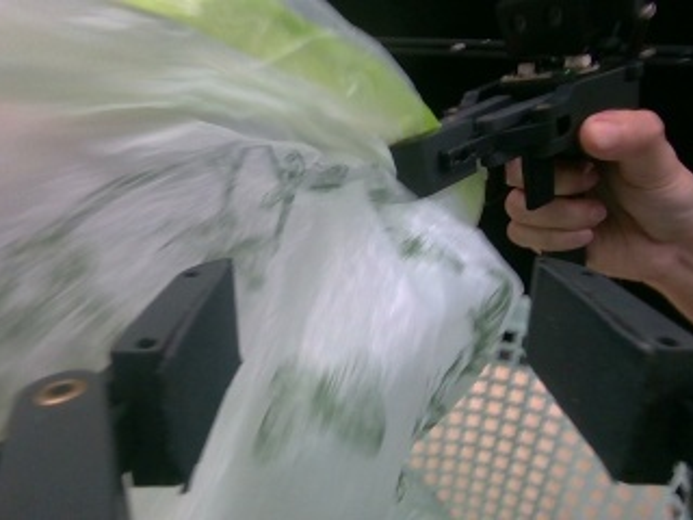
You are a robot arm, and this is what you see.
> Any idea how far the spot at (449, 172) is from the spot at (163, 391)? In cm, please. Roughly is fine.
16 centimetres
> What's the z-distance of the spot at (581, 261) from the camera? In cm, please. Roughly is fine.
It's roughly 27 centimetres from the lens.
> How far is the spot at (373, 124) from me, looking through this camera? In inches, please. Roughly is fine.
It's 7 inches away.
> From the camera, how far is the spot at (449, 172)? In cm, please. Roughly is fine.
Around 20 centimetres.
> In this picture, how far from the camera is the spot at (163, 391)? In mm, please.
Estimated at 69 millimetres.
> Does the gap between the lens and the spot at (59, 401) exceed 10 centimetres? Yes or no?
no
